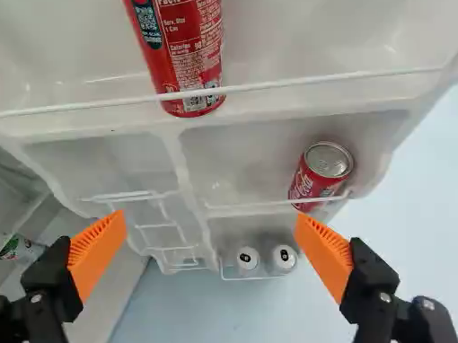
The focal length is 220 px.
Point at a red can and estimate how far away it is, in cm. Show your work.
Location: (178, 30)
Endpoints: (129, 19), (221, 14)
Span in the image = √((221 − 129)² + (19 − 14)²) = 92 px
True span ≈ 5.2 cm
Depth = focal length × true span ÷ span in the image = 220 × 5.2 ÷ 92 = 12.4 cm
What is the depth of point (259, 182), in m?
0.340
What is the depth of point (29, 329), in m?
0.089
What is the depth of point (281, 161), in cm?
31.3
